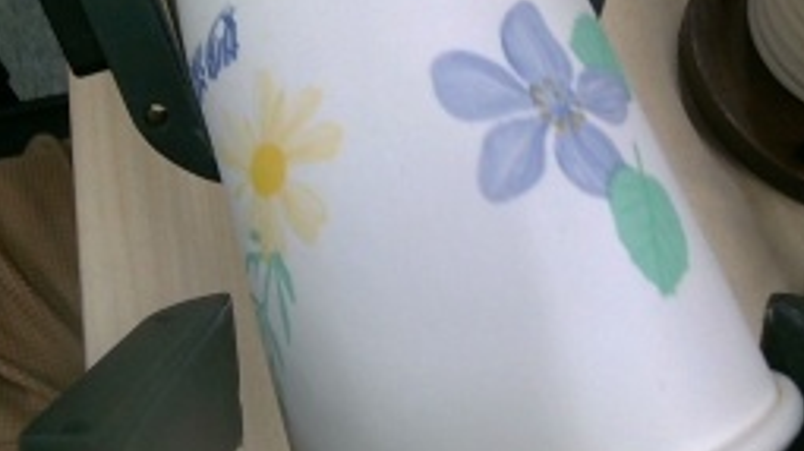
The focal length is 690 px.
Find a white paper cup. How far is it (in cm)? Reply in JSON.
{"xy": [531, 392], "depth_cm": 6.0}
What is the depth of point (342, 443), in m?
0.07
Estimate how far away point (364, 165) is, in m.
0.07
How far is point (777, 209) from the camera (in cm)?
18.8
